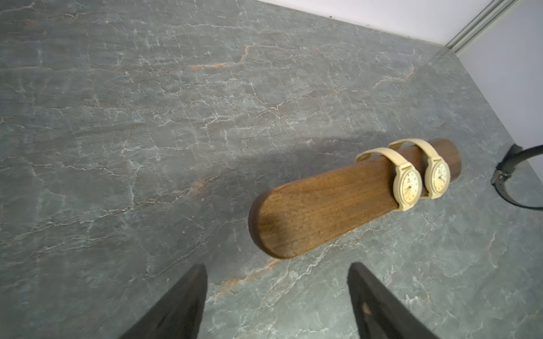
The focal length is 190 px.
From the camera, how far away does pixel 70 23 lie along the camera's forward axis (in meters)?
0.25

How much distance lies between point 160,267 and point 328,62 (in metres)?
0.39

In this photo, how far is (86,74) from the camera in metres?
0.23

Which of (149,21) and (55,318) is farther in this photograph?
(149,21)

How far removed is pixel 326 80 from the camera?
338mm

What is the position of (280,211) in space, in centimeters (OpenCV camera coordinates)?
(0.5, 3.0, 13.7)

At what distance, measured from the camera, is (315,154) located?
0.27 meters

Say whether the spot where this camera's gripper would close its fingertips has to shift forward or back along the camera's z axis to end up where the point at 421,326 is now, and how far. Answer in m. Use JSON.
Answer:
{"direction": "back", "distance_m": 0.036}

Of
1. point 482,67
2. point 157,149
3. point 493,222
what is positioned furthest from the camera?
point 482,67

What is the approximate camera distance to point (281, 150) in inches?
10.10

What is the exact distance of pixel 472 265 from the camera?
269mm

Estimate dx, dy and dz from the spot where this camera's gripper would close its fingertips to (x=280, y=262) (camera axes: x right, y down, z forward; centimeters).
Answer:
(0.7, 4.4, 10.7)

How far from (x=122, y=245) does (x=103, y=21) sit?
286mm

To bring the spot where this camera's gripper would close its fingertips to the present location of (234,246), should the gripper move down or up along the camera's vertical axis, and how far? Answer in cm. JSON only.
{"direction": "down", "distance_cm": 2.6}

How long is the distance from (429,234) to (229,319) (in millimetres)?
280

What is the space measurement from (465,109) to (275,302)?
1.849 ft

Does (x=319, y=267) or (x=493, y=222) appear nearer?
(x=319, y=267)

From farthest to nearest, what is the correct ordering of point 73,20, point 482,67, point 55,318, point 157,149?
point 482,67 → point 73,20 → point 157,149 → point 55,318

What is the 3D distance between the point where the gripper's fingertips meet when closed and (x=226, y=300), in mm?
114

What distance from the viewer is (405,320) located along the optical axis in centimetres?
6.1

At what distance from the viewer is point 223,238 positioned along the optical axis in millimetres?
197

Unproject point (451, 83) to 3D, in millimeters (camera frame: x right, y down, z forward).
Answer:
(438, -194, 469)

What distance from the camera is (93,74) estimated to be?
0.746ft

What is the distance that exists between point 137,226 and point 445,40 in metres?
0.87

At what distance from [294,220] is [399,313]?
8.0cm

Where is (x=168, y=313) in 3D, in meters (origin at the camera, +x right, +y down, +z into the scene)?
(-0.035, 0.046, 0.064)

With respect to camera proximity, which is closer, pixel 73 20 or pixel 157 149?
pixel 157 149
